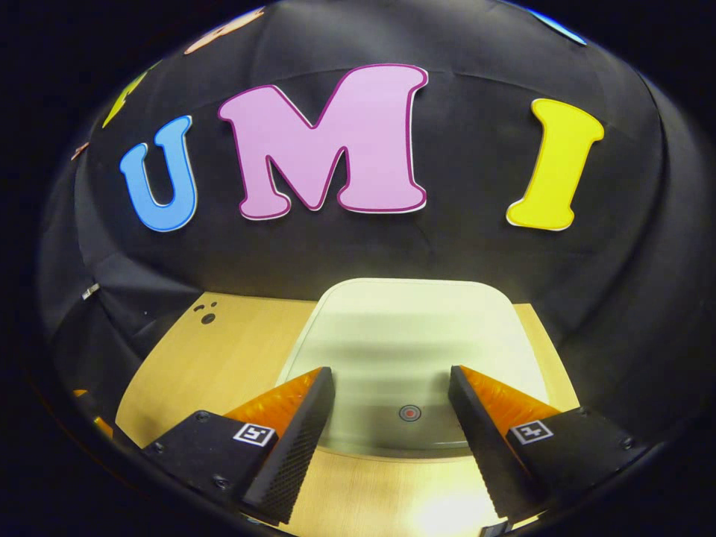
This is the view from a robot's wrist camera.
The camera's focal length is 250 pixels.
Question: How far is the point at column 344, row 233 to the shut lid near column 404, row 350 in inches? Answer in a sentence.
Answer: It's about 12.5 inches.

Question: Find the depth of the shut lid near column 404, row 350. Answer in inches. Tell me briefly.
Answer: 7.1 inches, roughly.

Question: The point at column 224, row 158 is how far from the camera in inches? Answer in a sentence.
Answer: I'd estimate 13.9 inches.

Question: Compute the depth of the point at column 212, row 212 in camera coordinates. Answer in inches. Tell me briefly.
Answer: Estimated at 17.4 inches.

